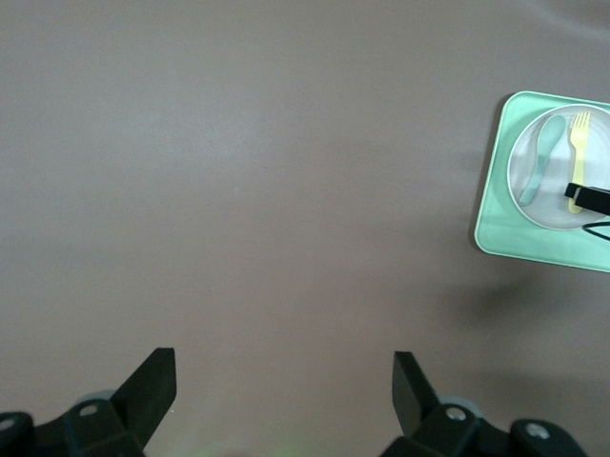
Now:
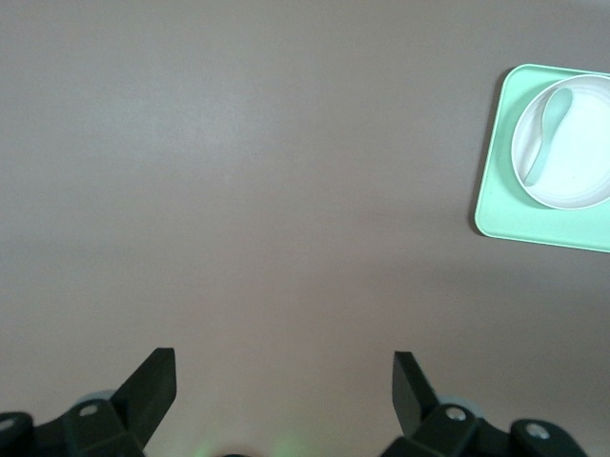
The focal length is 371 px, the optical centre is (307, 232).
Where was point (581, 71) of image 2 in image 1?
[574, 100]
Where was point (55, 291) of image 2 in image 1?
[63, 295]
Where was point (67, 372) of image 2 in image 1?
[70, 376]
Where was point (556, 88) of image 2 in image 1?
[550, 114]
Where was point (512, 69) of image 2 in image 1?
[511, 95]
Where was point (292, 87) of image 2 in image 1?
[302, 105]
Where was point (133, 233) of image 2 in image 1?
[143, 240]
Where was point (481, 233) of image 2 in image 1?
[480, 250]
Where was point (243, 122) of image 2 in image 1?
[254, 137]
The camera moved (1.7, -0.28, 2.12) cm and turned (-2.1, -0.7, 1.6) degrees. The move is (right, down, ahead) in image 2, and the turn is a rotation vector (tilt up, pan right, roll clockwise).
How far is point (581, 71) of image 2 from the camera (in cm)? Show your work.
In image 1: (574, 100)
Lens distortion: small
Corrected for the turn = (574, 100) rotated by (2.1, 0.7, -1.6) degrees = (581, 76)
Shift in y = 76 - 71 = 5 px, too small to triangulate
Depth by eye ~ 55.1 cm
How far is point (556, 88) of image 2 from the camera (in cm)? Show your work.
In image 1: (550, 114)
Lens distortion: small
Corrected for the turn = (550, 114) rotated by (2.1, 0.7, -1.6) degrees = (556, 91)
Shift in y = 91 - 88 = 3 px, too small to triangulate
Depth by eye ~ 54.2 cm
